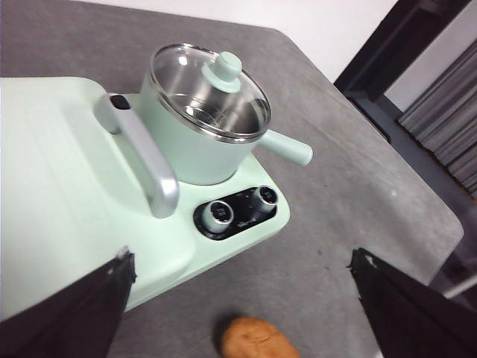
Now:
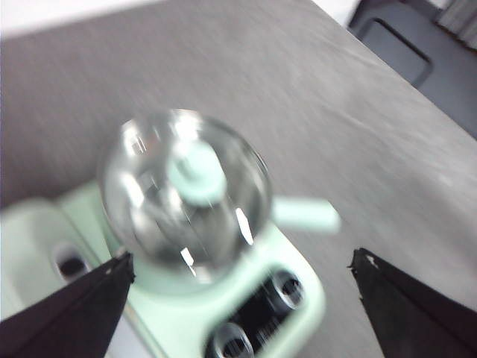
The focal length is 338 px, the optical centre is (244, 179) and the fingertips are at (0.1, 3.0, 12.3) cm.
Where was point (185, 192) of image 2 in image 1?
[211, 81]
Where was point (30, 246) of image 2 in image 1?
[80, 98]
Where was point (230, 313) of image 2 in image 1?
[220, 196]
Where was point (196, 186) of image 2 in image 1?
[221, 79]
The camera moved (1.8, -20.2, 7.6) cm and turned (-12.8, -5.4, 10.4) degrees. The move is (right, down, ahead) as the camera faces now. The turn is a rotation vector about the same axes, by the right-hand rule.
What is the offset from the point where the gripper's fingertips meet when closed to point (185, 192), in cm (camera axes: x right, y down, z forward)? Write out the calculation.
In image 1: (211, 81)
Lens distortion: small
Without the rotation = (211, 81) rotated by (12.8, 5.4, -10.4) degrees = (215, -1)
Disparity in y = -1 - 192 = -193 px
Pixels from centre = -1 - 179 = -180 px
Depth = (focal length · move down - pixels from centre · move ahead) / disparity = (338 · (-20.2) - (-180) · 7.6) / (-193) = (-6827.6 - (-1368)) / (-193) = -5459.6 / (-193) = 28.3 cm
Right of the camera = (x - centre x) · depth / focal length = (185 - 244) · 28.3 / 338 = -4.9 cm
Down from the camera = (y - centre y) · depth / focal length = (192 - 179) · 28.3 / 338 = 1.1 cm
From the fingertips = (right, down, depth) - fingertips = (-4.9, 1.1, 28.3) - (0.1, 3.0, 12.3) = (-5.0, -1.9, 16.0) cm
Between the fingers? no
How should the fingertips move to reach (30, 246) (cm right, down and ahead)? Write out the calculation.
In image 1: (80, 98)
Lens distortion: small
Without the rotation = (80, 98) rotated by (12.8, 5.4, -10.4) degrees = (89, 48)
Disparity in y = 48 - 246 = -198 px
Pixels from centre = 48 - 179 = -131 px
Depth = (focal length · move down - pixels from centre · move ahead) / disparity = (338 · (-20.2) - (-131) · 7.6) / (-198) = (-6827.6 - (-995.6)) / (-198) = -5832 / (-198) = 29.5 cm
Right of the camera = (x - centre x) · depth / focal length = (30 - 244) · 29.5 / 338 = -18.7 cm
Down from the camera = (y - centre y) · depth / focal length = (246 - 179) · 29.5 / 338 = 5.8 cm
From the fingertips = (right, down, depth) - fingertips = (-18.7, 5.8, 29.5) - (0.1, 3.0, 12.3) = (-18.8, 2.8, 17.2) cm
Between the fingers? no
